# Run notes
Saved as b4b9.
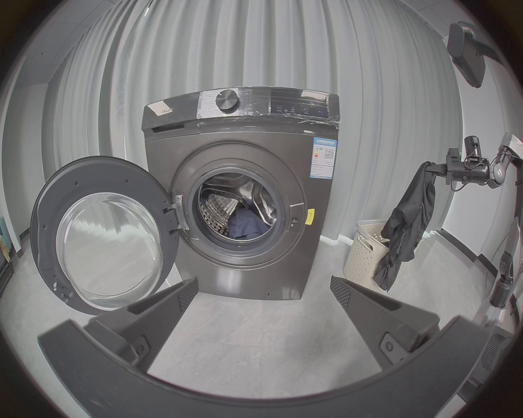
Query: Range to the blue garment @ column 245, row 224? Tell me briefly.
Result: 61.1 centimeters.
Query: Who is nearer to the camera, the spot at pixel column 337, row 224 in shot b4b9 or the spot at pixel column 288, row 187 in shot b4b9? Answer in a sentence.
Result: Pretty sure it's the spot at pixel column 288, row 187 in shot b4b9.
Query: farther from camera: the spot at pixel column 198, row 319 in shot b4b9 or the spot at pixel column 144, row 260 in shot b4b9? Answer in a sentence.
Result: That would be the spot at pixel column 198, row 319 in shot b4b9.
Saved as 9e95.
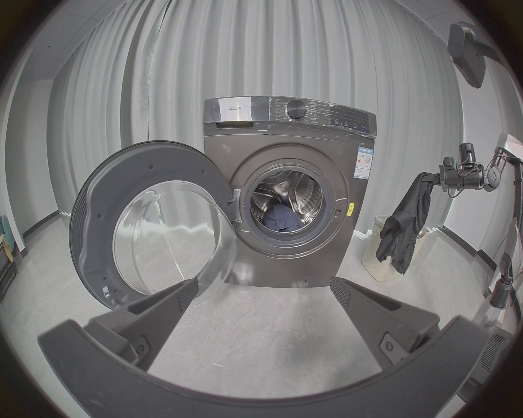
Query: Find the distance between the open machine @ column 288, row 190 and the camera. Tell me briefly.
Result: It's 76.7 centimeters away.
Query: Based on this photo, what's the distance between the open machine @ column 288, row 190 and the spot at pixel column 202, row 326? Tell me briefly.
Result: 79.2 centimeters
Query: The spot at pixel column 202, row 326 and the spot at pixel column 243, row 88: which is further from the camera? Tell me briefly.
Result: That would be the spot at pixel column 243, row 88.
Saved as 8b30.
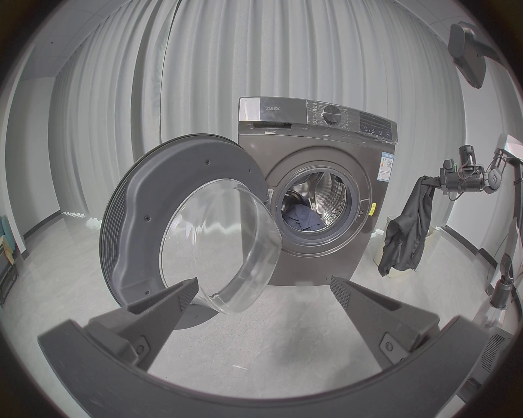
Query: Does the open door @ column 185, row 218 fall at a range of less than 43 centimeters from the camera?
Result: yes
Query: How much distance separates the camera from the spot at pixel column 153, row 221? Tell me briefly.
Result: It's roughly 16.3 centimeters from the lens.
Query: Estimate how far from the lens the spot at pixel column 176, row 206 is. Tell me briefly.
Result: Roughly 19.2 centimeters.
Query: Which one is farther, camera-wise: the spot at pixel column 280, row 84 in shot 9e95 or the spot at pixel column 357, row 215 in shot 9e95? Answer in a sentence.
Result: The more distant is the spot at pixel column 280, row 84 in shot 9e95.
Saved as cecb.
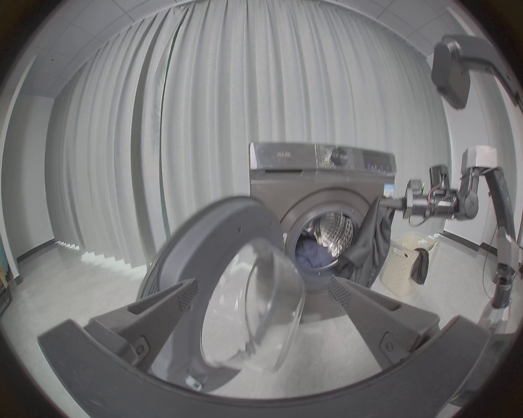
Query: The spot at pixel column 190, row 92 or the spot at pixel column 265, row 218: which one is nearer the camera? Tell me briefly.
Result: the spot at pixel column 265, row 218
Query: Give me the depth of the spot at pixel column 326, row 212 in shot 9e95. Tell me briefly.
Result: Around 50.3 centimeters.
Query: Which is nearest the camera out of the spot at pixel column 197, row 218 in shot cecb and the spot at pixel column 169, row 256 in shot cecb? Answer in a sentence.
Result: The spot at pixel column 169, row 256 in shot cecb is nearer the lens.
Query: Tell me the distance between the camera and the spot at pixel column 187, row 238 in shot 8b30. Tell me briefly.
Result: That's 21.5 centimeters.
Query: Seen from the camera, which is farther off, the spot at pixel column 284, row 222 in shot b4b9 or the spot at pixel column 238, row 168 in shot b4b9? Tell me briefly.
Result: The spot at pixel column 284, row 222 in shot b4b9.
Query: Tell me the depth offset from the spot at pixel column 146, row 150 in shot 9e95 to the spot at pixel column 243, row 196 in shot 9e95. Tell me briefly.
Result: Approximately 29.6 centimeters.
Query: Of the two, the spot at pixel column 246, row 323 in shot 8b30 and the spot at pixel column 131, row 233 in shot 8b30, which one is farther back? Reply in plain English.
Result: The spot at pixel column 246, row 323 in shot 8b30, I'd say.
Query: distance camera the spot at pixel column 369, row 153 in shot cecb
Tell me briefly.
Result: Approximately 42.1 centimeters.
